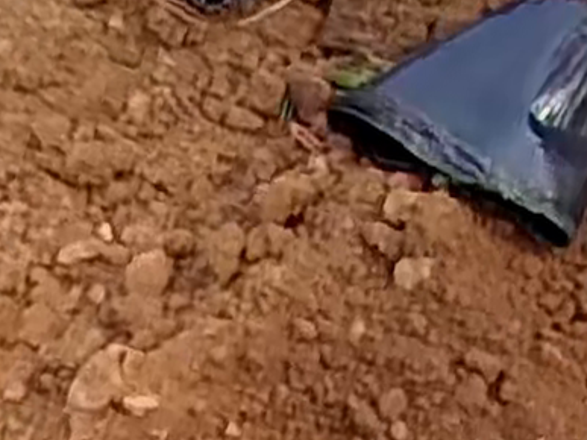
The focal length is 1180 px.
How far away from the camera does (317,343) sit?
859 mm

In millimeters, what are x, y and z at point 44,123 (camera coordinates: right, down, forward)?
(-196, -76, 979)

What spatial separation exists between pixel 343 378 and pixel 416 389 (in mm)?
54

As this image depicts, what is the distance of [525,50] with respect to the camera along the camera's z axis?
90.1cm

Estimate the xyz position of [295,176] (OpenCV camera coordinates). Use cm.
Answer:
(0.2, -3.3, 92.9)

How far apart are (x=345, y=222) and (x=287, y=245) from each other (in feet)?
0.152

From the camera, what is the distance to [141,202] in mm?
968

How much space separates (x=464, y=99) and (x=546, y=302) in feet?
0.552

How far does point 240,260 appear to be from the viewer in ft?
2.889

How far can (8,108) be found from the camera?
0.987 metres

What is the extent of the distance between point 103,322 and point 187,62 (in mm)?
240

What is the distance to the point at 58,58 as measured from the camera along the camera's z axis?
0.987m

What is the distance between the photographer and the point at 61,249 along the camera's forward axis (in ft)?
3.147

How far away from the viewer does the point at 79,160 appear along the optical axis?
96.5 centimetres

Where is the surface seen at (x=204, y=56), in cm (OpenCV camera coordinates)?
(-7.3, -13.7, 101.4)

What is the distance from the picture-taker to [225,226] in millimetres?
886

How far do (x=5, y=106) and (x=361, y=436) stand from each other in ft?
1.303

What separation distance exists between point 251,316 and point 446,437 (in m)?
0.166
